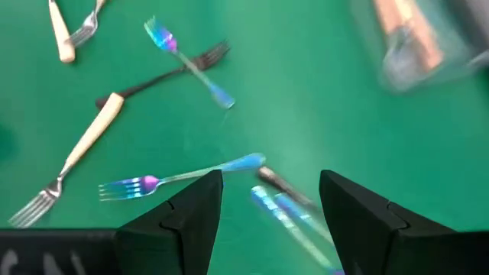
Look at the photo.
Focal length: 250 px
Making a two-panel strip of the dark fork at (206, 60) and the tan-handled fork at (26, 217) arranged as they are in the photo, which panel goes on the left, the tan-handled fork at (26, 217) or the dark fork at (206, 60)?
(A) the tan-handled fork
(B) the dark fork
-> A
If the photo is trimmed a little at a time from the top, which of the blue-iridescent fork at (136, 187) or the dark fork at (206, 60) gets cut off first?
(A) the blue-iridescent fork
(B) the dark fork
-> B
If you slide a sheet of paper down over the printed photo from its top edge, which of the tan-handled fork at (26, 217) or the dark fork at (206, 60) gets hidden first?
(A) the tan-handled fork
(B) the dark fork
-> B
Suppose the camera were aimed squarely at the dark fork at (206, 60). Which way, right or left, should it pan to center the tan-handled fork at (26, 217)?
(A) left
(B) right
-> A
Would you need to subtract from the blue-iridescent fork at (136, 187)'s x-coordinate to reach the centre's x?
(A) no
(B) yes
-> A
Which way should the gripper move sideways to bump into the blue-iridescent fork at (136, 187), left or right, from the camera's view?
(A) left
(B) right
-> A
